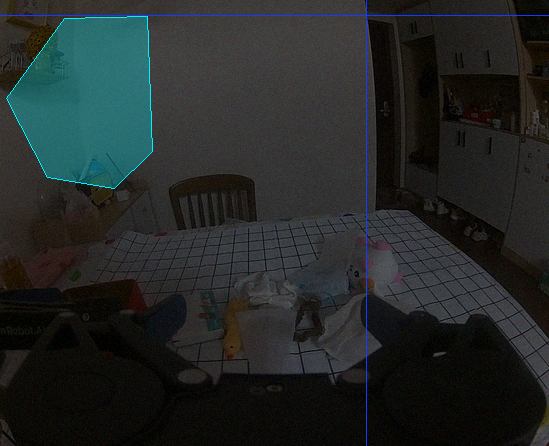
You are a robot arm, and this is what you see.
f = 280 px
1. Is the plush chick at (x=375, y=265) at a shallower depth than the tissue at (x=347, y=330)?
nope
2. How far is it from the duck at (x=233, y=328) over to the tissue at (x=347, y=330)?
about 17 centimetres
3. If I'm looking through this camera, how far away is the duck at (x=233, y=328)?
about 40 centimetres
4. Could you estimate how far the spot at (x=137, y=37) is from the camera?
about 108 centimetres
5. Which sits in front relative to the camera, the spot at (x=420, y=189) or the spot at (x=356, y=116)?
the spot at (x=356, y=116)
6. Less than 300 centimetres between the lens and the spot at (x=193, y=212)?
yep
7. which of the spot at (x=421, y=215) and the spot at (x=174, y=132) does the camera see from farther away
the spot at (x=421, y=215)
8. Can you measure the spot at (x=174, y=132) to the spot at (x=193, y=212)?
about 44 centimetres
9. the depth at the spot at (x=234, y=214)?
about 143 centimetres
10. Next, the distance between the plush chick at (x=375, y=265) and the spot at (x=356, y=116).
about 121 centimetres
